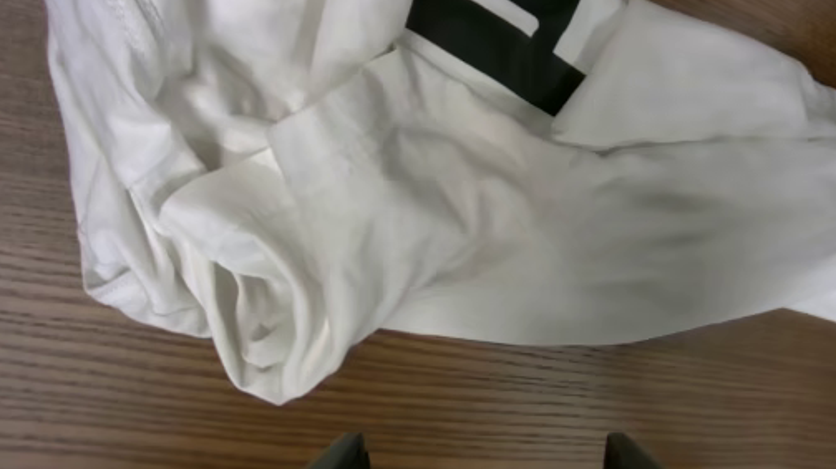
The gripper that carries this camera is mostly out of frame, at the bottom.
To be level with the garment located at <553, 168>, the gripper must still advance 15.3 centimeters.
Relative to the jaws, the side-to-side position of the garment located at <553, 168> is 2.7 centimeters right.
